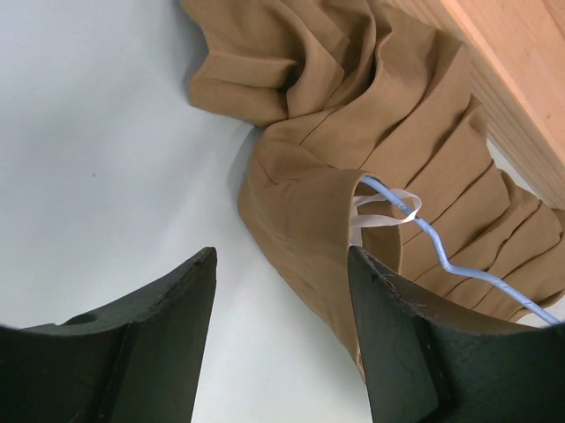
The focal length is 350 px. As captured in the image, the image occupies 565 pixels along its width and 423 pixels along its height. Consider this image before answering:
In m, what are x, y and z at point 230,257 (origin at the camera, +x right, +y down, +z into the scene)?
(-0.039, 0.031, 0.245)

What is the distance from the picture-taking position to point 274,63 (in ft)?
0.708

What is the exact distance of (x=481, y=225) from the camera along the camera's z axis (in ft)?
1.105

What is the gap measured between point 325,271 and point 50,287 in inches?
6.04

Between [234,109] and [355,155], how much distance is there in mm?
92

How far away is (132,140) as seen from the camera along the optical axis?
210mm

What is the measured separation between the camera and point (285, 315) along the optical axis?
0.886 ft

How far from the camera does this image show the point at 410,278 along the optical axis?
1.042 ft

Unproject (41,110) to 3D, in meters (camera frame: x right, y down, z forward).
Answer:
(-0.133, -0.057, 0.186)

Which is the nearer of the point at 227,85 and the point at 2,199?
the point at 2,199

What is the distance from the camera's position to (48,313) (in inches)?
7.54

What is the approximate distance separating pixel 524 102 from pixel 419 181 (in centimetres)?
16.7

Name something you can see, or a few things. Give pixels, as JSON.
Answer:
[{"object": "hanger wire", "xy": [441, 247]}]

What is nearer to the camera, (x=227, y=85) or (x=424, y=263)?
(x=227, y=85)

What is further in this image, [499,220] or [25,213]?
[499,220]

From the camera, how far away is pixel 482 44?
306 millimetres

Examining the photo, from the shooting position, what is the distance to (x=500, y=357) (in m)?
0.048

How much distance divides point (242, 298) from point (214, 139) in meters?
0.114
